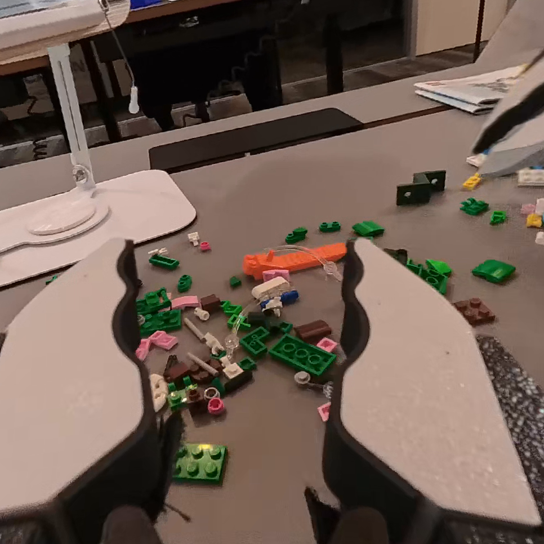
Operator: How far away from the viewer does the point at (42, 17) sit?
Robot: around 0.3 m
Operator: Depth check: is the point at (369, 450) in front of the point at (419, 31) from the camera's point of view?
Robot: yes
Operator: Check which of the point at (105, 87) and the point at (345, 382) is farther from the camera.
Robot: the point at (105, 87)
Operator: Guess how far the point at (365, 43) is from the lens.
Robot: around 4.0 m
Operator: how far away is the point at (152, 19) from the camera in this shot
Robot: around 1.6 m
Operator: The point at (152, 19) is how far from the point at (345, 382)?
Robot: around 1.8 m
